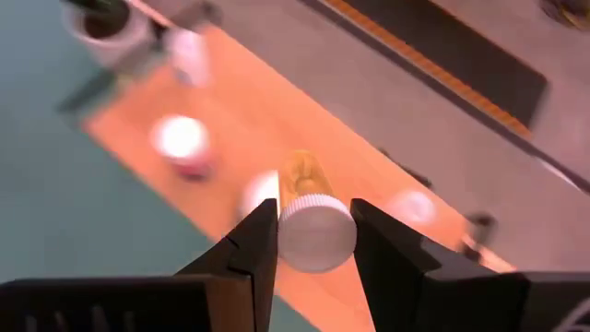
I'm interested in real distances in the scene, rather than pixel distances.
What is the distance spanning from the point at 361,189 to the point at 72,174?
41.5 cm

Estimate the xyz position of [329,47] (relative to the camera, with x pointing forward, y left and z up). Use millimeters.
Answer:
(1670, -202, 657)

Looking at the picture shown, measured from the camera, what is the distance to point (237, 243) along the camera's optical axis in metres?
0.071

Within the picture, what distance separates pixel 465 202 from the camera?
145.8cm

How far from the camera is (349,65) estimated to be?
164.8cm

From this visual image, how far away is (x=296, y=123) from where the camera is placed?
13.68 inches

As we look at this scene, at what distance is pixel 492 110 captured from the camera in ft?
5.531

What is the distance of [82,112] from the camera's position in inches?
18.63

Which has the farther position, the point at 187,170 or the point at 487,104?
the point at 487,104

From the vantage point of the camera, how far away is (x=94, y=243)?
412 mm

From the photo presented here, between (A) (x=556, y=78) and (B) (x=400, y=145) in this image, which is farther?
(A) (x=556, y=78)

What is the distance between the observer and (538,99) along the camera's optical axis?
5.772ft

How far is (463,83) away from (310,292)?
1.816 m

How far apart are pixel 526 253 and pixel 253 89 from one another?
5.426 ft

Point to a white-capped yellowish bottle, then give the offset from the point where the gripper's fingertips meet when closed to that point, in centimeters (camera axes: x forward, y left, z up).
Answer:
(312, 221), offset (-2.0, 0.5, 0.2)

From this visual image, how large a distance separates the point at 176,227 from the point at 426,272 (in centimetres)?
42.7

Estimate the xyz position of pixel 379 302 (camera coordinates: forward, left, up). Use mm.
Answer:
(83, -24, -38)

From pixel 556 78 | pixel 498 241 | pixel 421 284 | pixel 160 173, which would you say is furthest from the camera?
pixel 556 78
